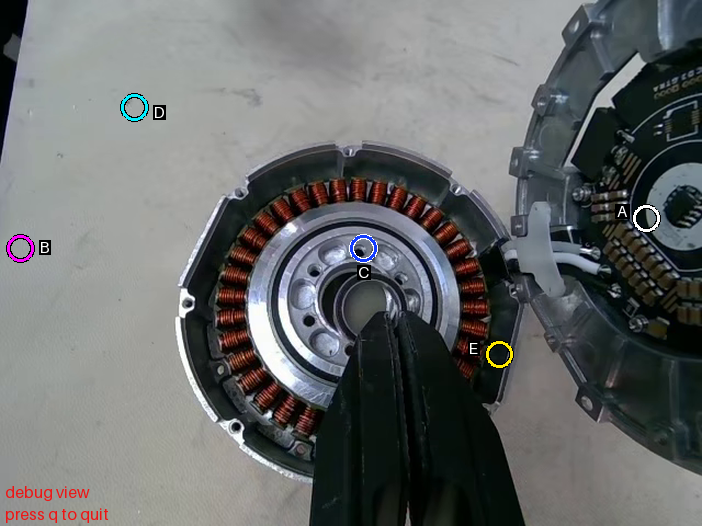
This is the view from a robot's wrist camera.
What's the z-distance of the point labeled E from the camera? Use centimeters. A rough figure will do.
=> 11
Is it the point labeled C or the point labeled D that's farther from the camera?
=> point labeled D
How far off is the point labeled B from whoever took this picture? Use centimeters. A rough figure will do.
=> 13
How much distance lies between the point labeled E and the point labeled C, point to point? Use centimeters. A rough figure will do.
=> 4
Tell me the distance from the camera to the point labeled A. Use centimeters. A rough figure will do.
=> 8
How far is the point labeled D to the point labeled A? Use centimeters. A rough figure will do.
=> 16
